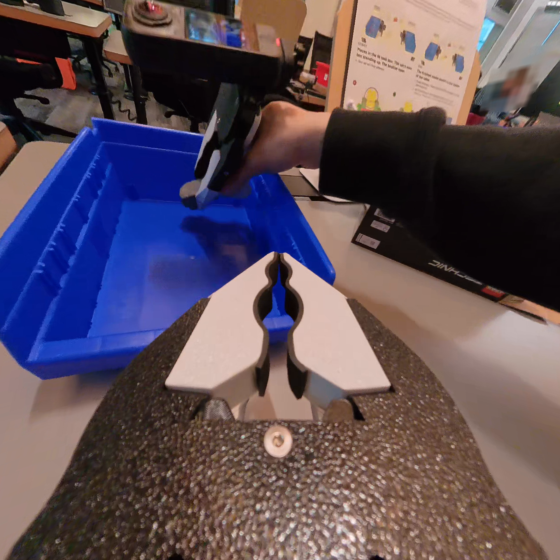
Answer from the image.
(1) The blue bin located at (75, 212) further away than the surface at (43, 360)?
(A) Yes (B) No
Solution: A
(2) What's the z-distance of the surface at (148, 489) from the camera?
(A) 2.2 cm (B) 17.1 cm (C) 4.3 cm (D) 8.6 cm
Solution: C
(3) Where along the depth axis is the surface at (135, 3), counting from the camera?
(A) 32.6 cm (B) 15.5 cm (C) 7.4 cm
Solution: B
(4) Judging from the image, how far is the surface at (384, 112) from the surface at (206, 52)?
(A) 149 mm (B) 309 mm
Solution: A
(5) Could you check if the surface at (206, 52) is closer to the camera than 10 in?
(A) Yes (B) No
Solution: A
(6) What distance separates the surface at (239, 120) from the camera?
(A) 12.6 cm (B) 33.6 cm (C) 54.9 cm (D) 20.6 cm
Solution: D
